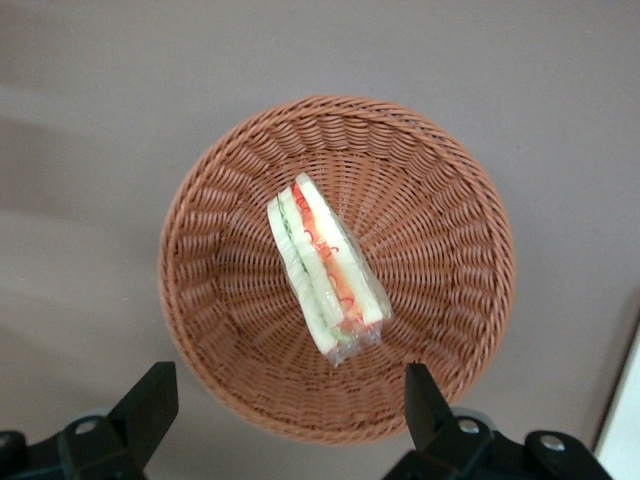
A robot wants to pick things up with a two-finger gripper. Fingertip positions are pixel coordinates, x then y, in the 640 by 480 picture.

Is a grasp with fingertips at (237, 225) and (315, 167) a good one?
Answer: No

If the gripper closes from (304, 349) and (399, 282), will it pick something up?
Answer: Yes

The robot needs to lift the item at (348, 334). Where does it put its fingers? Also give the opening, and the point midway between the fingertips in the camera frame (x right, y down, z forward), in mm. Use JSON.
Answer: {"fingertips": [[285, 308], [377, 250]], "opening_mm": 79, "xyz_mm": [6, 25, 279]}

